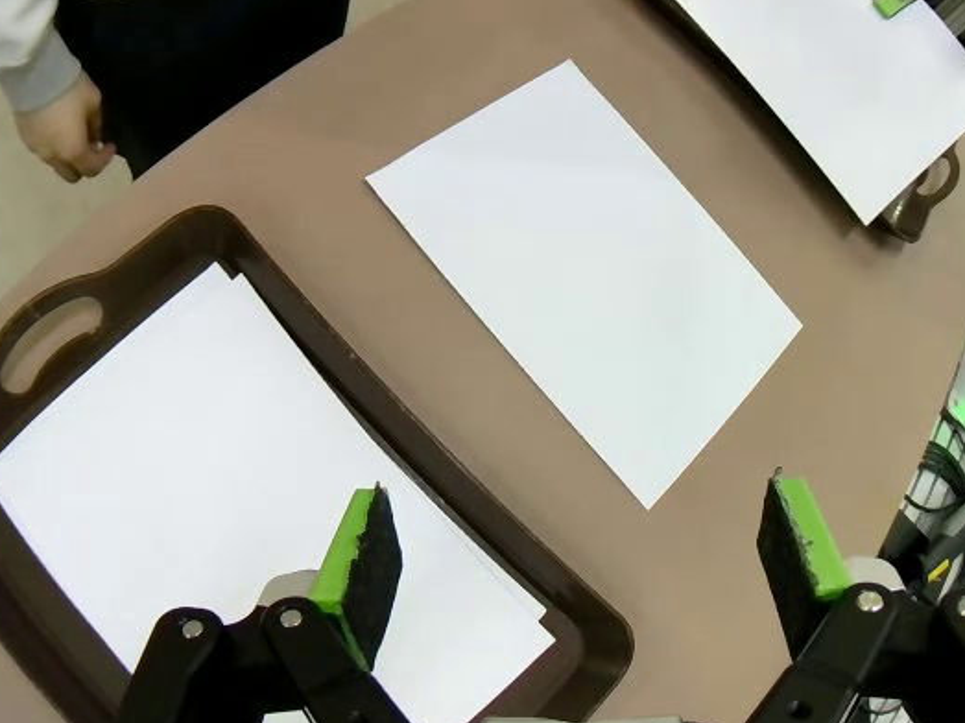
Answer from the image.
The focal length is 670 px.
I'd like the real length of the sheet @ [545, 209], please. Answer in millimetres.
292

